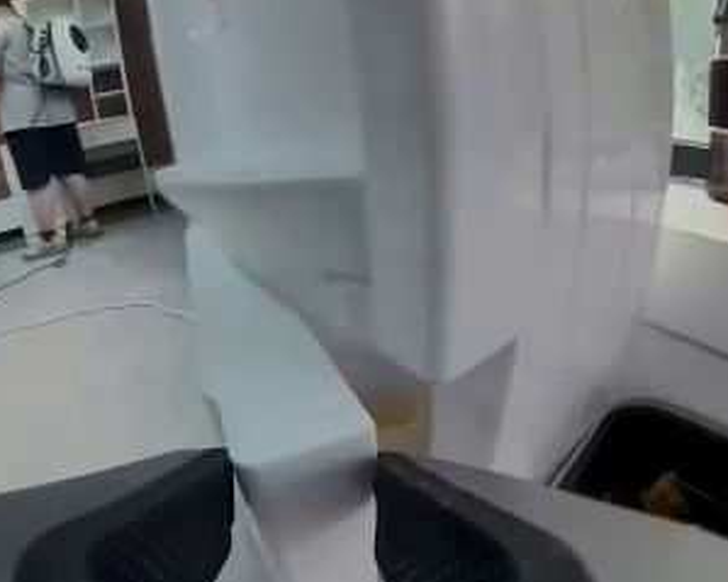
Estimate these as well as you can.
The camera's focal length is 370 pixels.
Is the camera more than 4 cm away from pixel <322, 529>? Yes.
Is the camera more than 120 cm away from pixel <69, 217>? Yes.
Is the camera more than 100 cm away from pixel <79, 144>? Yes.
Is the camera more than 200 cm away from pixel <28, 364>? No.
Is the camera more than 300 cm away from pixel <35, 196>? No.
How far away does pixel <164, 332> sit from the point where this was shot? 90.3 cm.
